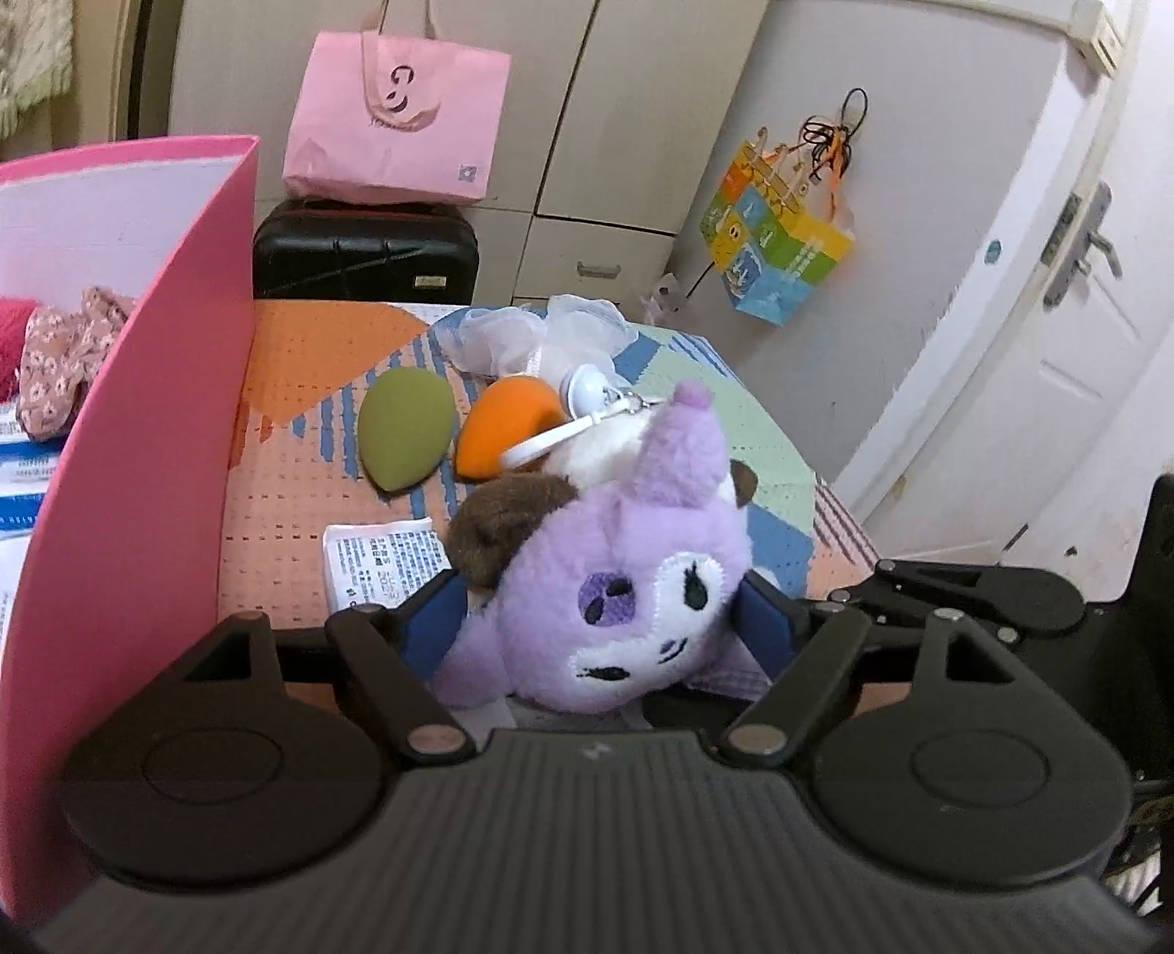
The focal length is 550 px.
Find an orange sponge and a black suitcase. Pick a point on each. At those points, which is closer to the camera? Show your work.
Orange sponge: at (515, 409), depth ≈ 21.8 cm
Black suitcase: at (312, 249), depth ≈ 64.9 cm
Compare the depths: 21.8 < 64.9
Closer: orange sponge
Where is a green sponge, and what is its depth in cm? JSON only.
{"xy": [409, 409], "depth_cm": 20.3}
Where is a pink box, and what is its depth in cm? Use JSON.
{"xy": [152, 220], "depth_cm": 17.8}
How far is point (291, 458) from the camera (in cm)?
20.3
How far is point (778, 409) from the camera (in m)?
0.891
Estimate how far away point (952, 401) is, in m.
0.689
